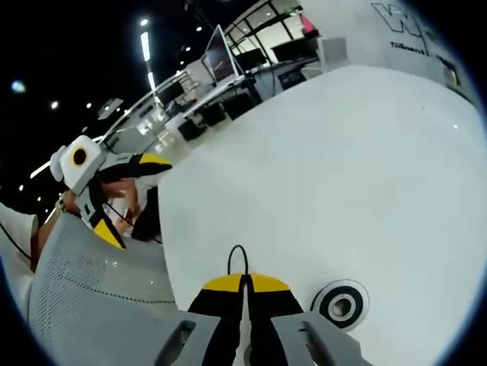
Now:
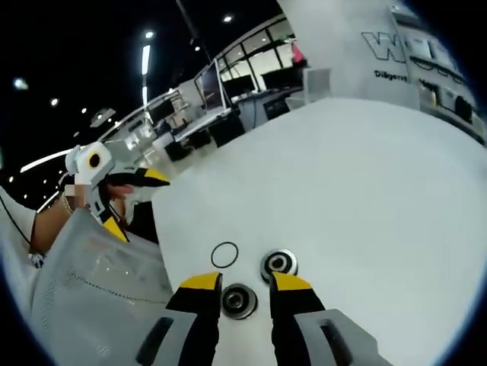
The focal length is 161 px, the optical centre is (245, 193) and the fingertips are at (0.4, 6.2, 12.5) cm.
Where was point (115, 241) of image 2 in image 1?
[108, 248]
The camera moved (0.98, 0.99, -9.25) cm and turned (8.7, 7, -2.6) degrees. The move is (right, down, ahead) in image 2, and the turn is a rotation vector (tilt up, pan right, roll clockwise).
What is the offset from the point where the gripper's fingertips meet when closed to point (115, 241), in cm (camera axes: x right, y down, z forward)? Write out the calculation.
Same point in image 1: (108, 248)
Lens distortion: too large to triangulate
Depth ≈ 21.2 cm
Right of the camera ≈ -23.8 cm
Down from the camera ≈ 8.7 cm
From the fingertips = (right, down, depth) - fingertips = (-23.8, 8.7, 21.2) - (0.4, 6.2, 12.5) = (-24.2, 2.5, 8.7) cm
Is that point where the fingertips would close? no
